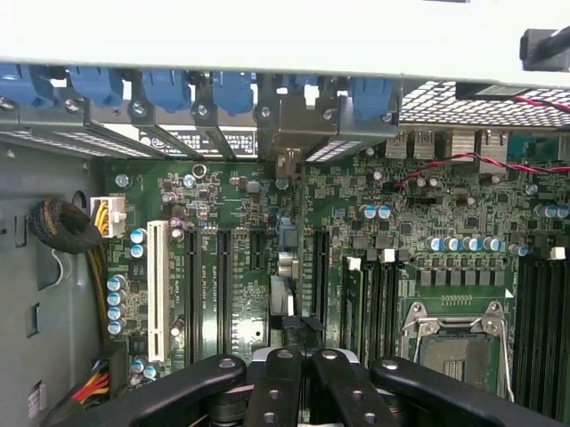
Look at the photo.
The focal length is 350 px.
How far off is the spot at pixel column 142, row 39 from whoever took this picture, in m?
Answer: 0.071 m.
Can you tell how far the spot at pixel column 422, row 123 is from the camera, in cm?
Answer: 19.2 cm.
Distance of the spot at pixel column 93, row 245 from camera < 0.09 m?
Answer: Nope.
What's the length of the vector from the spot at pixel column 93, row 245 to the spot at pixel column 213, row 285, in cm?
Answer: 7.7 cm.
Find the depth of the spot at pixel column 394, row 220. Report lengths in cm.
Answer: 23.1 cm.
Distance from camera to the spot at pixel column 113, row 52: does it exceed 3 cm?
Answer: Yep.
